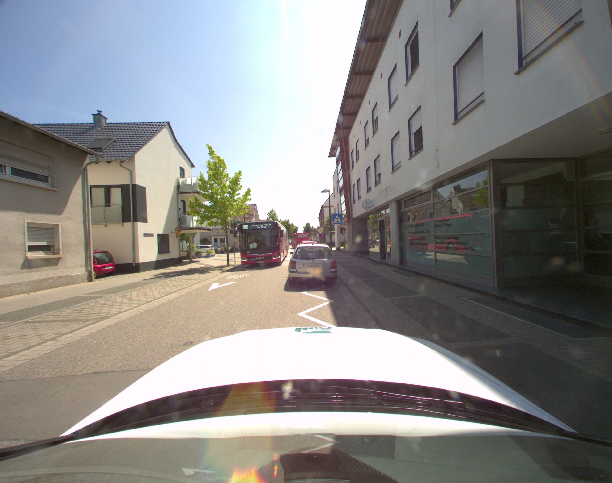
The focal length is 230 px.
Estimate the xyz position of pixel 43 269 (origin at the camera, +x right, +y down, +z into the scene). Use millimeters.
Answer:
(-10324, 1119, 8854)

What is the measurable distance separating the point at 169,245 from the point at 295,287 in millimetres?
14031

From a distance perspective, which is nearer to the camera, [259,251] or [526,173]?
[526,173]

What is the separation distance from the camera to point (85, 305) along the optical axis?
6.49 m

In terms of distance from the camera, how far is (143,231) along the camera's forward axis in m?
14.5

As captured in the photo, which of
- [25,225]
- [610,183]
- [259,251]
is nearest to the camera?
[610,183]

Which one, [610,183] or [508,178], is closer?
[610,183]

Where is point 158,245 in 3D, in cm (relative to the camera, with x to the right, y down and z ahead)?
(-1064, 36, 1599)

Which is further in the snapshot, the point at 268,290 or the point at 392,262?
the point at 392,262

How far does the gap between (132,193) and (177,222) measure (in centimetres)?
479

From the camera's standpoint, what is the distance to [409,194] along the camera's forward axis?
9.55 m

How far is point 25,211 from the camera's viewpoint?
8331 millimetres

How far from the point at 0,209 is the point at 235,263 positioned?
11.4 m

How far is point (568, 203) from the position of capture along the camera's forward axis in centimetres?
578

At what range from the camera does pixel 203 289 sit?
321 inches

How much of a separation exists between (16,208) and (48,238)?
155 cm

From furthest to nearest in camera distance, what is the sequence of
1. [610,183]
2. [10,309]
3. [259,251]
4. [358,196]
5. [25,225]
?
[358,196] > [259,251] > [25,225] > [10,309] > [610,183]

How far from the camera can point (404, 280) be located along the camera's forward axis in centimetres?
768

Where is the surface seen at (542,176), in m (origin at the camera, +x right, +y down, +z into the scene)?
(6.55, -1.77, 6.47)

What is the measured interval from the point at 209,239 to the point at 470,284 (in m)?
38.9

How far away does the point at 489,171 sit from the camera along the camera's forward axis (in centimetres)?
553

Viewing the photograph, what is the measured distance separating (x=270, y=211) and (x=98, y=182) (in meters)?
40.5

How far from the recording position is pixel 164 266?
1663 centimetres
